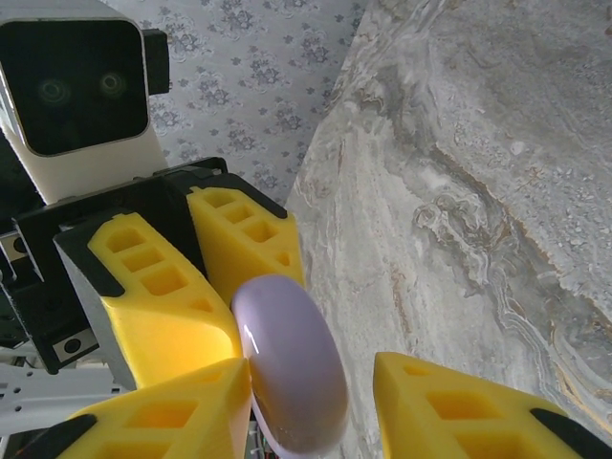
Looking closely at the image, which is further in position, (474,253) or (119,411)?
(474,253)

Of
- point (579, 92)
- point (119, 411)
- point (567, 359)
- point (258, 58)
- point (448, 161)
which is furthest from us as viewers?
point (258, 58)

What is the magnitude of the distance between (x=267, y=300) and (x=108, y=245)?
58 mm

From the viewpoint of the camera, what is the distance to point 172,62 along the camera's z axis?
0.543 m

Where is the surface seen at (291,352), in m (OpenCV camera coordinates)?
(-0.004, 0.028, 0.084)

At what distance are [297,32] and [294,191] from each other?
24.7cm

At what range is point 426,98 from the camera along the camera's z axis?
37.2cm

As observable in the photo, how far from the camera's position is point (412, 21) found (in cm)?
42.0

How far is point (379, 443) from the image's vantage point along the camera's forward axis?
336 mm

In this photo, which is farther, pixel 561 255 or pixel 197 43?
pixel 197 43

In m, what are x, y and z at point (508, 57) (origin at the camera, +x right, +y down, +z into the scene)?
(0.159, -0.136, 0.293)

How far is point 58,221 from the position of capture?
5.06 inches

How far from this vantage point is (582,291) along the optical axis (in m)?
0.214

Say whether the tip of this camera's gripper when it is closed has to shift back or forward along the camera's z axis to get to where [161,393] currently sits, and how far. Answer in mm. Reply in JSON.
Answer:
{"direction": "back", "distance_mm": 22}

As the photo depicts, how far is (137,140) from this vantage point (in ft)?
0.488

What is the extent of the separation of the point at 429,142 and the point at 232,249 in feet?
0.930

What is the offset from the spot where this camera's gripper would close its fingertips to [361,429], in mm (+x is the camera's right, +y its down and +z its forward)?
(52, 159, 268)

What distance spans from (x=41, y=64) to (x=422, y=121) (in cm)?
33.1

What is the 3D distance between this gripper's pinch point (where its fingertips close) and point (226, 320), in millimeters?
25

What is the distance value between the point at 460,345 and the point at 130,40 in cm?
27.9

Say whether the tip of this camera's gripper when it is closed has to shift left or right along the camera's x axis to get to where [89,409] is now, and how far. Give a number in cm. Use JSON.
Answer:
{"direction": "left", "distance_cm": 4.0}

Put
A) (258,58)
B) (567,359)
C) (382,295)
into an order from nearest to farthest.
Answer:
(567,359), (382,295), (258,58)

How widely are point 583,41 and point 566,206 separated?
0.363 ft

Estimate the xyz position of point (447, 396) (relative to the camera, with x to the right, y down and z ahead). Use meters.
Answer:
(0.027, 0.032, 0.070)

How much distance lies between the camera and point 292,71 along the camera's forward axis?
0.600 m

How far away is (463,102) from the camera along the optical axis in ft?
1.073
